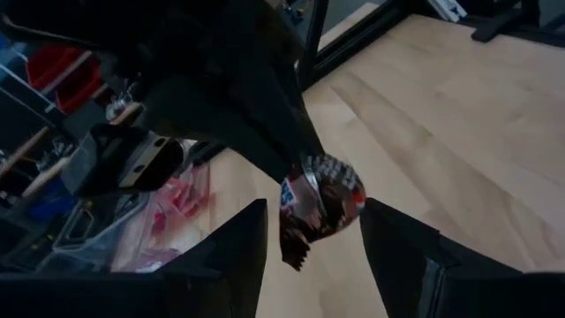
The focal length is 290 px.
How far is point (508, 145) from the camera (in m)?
0.26
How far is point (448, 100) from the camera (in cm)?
33.2
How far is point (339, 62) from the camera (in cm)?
53.5
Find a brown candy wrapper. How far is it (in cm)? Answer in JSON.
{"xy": [322, 190], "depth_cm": 8.8}
